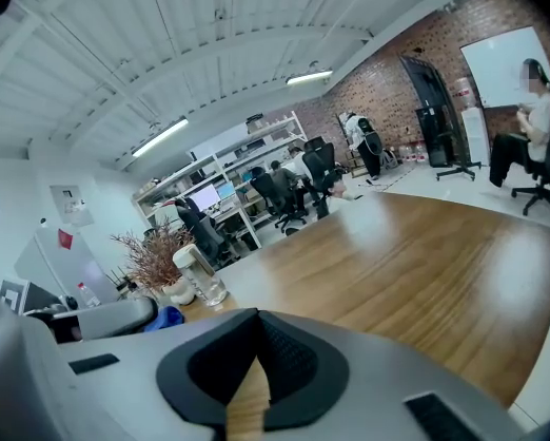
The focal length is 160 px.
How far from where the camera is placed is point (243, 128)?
3798mm

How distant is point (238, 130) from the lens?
3.788m

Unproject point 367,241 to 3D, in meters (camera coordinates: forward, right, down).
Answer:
(0.348, 0.217, 0.046)

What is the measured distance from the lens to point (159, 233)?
36.6 centimetres

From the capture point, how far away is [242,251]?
243.3cm

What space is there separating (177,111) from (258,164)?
2.001 metres

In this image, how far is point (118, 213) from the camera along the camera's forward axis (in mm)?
2191

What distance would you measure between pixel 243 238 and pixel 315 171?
153.0cm

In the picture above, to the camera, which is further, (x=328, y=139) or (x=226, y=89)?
(x=328, y=139)

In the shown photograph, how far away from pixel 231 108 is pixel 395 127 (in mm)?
3583

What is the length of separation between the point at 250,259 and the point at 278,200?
1.943 m

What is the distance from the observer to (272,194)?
2409mm

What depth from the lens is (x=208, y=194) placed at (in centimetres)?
267.9

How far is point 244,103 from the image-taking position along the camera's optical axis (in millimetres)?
3302

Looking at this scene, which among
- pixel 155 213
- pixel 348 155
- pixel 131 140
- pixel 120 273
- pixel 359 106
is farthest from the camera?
pixel 348 155

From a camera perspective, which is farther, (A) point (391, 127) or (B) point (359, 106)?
(B) point (359, 106)

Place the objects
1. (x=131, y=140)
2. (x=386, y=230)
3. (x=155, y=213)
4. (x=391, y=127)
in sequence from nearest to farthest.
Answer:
(x=386, y=230) → (x=155, y=213) → (x=131, y=140) → (x=391, y=127)

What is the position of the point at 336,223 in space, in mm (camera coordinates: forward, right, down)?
(496, 197, 7)

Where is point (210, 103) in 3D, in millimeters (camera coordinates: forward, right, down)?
(2766, -1288, -2441)

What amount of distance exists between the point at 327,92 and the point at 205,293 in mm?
5324

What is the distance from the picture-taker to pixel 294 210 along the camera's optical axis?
2922 millimetres

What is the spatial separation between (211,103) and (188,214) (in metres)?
2.718

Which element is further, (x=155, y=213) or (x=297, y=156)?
(x=297, y=156)
